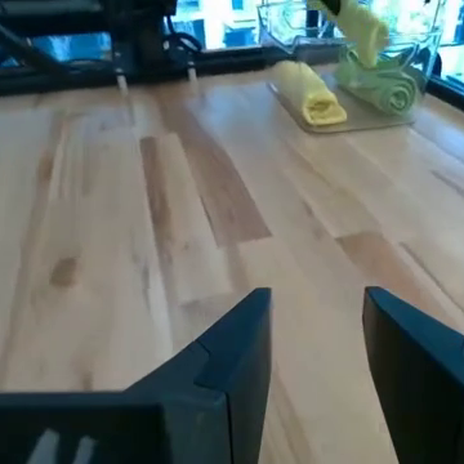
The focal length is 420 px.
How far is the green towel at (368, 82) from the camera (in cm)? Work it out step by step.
True size ≈ 11.0 cm
Edges: (338, 83), (424, 81)
Size in pixels = √((424 − 338)² + (83 − 81)²) = 86 px
Depth = focal length × true size / size in pixels = 420 × 11.0 / 86 = 53.7 cm
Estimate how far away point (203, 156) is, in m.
0.45
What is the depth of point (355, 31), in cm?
49.0
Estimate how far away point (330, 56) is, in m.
0.54
